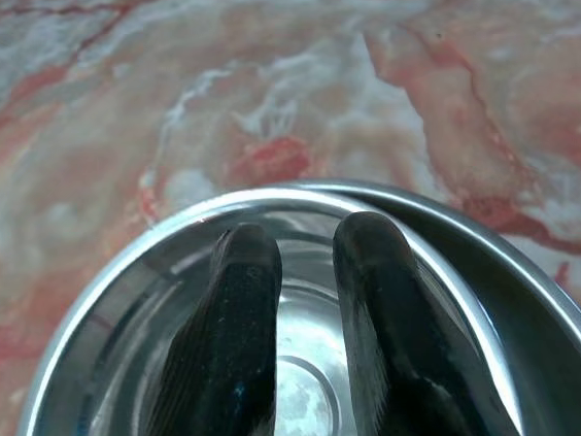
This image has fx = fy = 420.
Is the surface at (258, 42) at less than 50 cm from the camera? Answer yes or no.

Yes

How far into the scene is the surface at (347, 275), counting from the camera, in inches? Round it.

3 in

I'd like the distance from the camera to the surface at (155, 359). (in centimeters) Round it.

17 cm

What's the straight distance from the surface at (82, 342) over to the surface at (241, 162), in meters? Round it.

0.13 m

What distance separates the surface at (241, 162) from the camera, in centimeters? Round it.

25 cm

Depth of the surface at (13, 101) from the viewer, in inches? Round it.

15 in

